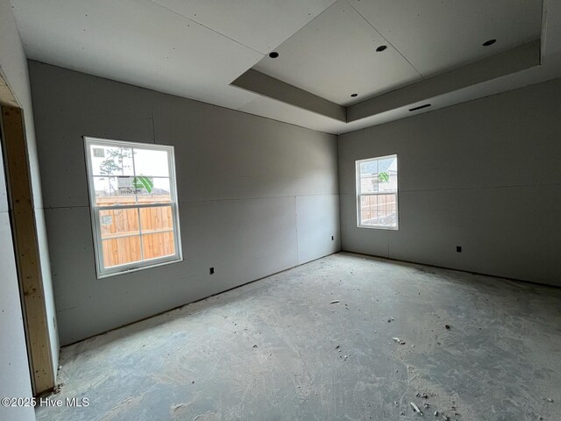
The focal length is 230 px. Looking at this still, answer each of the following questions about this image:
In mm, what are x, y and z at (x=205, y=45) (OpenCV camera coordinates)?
(-677, -1493, 2105)

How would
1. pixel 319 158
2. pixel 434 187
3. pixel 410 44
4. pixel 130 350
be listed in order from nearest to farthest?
pixel 130 350
pixel 410 44
pixel 434 187
pixel 319 158

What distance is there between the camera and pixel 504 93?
3.46 m

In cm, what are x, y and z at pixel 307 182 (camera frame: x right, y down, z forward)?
(56, -57, 485)

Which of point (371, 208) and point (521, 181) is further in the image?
point (371, 208)

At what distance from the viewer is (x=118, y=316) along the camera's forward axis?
8.63 feet

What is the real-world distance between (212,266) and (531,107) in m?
5.06

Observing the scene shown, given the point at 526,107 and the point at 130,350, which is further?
the point at 526,107

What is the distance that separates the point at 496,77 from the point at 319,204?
3.28 m

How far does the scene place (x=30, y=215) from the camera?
5.55 feet

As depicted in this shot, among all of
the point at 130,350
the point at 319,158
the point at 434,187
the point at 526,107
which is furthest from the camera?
the point at 319,158

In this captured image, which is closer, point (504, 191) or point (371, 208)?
point (504, 191)

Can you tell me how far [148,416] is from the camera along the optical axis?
1540mm

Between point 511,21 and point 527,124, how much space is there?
1.68 meters

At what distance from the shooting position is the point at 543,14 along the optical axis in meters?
1.96

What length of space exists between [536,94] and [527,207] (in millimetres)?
1574

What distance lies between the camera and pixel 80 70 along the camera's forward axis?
2.38 m

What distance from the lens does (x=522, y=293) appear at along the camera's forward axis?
3057mm

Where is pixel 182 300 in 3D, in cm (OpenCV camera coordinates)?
(-131, 120, 312)

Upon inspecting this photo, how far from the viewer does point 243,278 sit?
12.4 ft

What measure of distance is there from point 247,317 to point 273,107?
3.00m

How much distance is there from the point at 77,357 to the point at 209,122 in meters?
3.01

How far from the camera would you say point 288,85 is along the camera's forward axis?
139 inches
